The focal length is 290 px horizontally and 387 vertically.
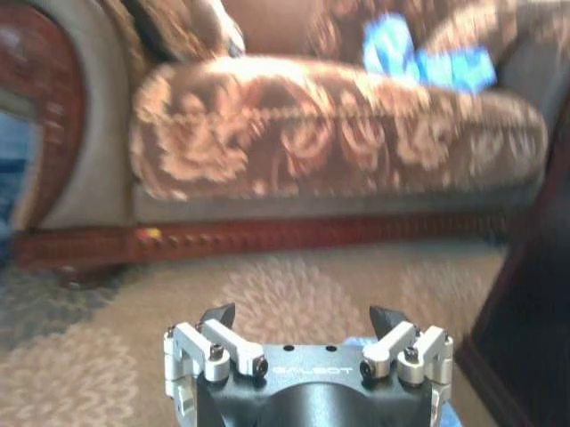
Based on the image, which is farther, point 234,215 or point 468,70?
point 468,70

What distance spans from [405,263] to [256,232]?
1.981 ft

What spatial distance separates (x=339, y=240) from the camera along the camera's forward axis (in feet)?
3.163

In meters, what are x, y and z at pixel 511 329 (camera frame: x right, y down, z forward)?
(0.523, 0.200, 0.684)

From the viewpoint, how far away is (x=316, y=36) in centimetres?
128.0

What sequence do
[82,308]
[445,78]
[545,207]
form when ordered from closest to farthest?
[545,207]
[82,308]
[445,78]

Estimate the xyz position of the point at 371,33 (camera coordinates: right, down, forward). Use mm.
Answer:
(331, -558, 1174)

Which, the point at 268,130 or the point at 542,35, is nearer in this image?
the point at 268,130

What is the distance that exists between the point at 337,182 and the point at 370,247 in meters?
0.437

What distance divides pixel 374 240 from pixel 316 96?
46.3cm

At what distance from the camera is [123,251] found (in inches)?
30.21

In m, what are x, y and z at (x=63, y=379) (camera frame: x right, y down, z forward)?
(-0.496, 0.267, 0.632)

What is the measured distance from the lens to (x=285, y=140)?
0.707m

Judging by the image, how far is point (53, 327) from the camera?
2.337 feet

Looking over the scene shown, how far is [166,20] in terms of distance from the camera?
66.9 cm

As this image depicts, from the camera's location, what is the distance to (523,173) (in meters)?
1.003

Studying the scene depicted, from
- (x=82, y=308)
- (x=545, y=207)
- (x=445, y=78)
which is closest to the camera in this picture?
(x=545, y=207)

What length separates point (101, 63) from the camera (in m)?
0.605

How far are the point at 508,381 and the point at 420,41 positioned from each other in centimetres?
116.2

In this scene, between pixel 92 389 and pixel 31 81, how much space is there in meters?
0.491

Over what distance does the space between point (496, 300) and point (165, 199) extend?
83.1 cm

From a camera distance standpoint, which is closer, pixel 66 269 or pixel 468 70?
pixel 66 269

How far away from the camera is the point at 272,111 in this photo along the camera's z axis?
68.8 centimetres
